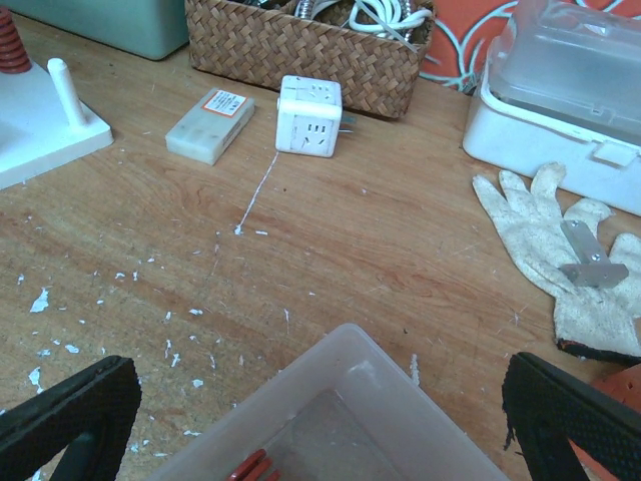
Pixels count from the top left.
**Lateral offset, tool tip to the wicker basket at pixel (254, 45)? [inches]**
2.9 to the left

**aligned with the white adapter cube at pixel (310, 104) within 2 inches?**
Yes.

**Would you need to slide right to line up with the glove?**
Yes.

**what sideways move puts the gripper in line with the white base plate at pixel (38, 142)? [inches]**
9.5 to the left

**Tell me the along-axis distance from the gripper's tips to the white adapter cube at pixel (310, 104). [inches]**
11.5

**In the picture from the camera on the wrist, what's the up/down difference between the wicker basket and the gripper's direction line? [inches]**
2.8 up

**i need the depth for the white base plate at pixel (38, 142)
[inches]**
12.8

